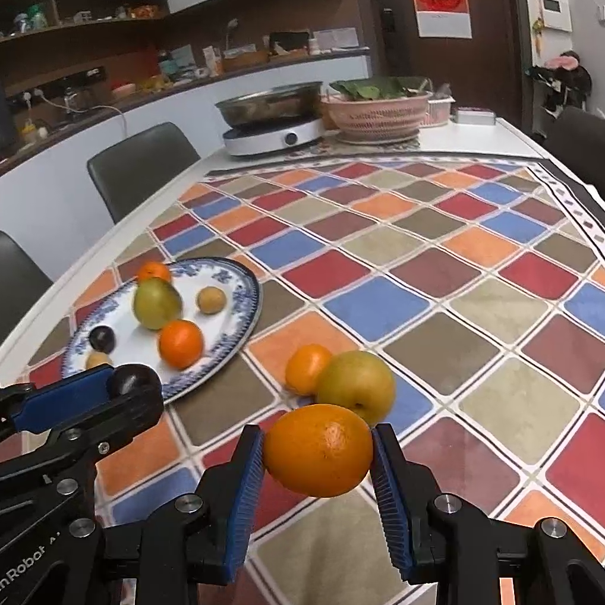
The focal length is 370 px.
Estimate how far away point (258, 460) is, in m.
0.108
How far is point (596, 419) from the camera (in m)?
0.192
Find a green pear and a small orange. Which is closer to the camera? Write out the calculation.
Green pear: at (356, 382), depth ≈ 20.1 cm
Small orange: at (319, 448), depth ≈ 10.3 cm
Comparison: 10.3 < 20.1
Closer: small orange
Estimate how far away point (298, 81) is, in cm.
158.1
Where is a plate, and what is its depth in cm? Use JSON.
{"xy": [227, 328], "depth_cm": 30.7}
